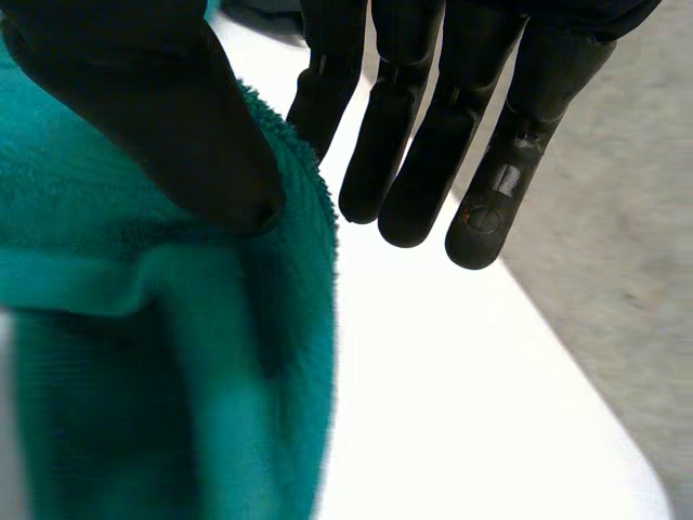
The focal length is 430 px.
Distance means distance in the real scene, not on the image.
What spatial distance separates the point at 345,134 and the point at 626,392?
516 millimetres

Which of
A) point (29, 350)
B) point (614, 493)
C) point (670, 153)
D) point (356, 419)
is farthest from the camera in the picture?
point (670, 153)

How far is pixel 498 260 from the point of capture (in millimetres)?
615

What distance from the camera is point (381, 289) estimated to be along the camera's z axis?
1.093 feet

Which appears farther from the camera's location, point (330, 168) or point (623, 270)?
point (623, 270)

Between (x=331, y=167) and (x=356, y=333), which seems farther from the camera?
(x=331, y=167)

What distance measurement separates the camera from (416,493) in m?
0.236

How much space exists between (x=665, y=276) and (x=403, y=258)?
15.13 inches

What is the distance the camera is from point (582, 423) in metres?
0.480

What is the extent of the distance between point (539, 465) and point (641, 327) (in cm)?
32.2

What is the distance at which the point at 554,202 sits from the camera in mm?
588

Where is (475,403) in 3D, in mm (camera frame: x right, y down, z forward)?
(105, 116, 336)

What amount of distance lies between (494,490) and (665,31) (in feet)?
1.790

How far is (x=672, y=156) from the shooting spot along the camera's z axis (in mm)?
512

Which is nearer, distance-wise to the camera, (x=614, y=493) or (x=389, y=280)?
(x=389, y=280)

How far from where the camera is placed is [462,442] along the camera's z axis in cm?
29.3

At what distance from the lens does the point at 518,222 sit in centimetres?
61.7

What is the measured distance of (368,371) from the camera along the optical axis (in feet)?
0.878

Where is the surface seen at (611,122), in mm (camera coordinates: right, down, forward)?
(342, -170, 538)

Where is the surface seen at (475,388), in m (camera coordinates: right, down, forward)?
(0.110, 0.109, 0.350)

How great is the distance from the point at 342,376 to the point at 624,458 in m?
0.468

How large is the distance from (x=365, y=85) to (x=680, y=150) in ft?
1.394

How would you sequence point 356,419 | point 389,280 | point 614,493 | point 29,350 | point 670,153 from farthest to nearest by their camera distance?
point 670,153 → point 614,493 → point 389,280 → point 356,419 → point 29,350
